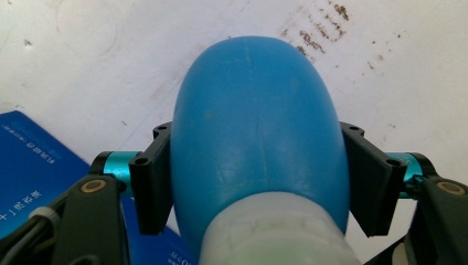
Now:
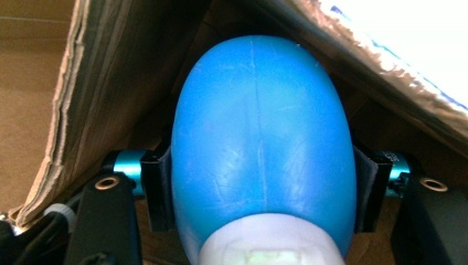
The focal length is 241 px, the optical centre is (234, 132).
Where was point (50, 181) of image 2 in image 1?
out of view
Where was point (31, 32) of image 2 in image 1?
out of view
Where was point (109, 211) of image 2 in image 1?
on the gripper
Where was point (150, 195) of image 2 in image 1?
on the gripper
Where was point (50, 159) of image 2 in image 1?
out of view
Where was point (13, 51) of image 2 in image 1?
out of view
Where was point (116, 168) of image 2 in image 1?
on the gripper
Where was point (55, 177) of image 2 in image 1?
out of view
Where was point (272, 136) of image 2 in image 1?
moved
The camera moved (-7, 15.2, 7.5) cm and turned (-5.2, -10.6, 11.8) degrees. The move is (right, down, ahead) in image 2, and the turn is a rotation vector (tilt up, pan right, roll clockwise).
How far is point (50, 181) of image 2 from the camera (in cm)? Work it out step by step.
Match in image 1: out of view, so can't triangulate
Depth by eye ≈ 7.0 cm
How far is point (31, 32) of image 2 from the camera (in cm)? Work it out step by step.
Match in image 1: out of view, so can't triangulate
Depth by eye ≈ 16.1 cm
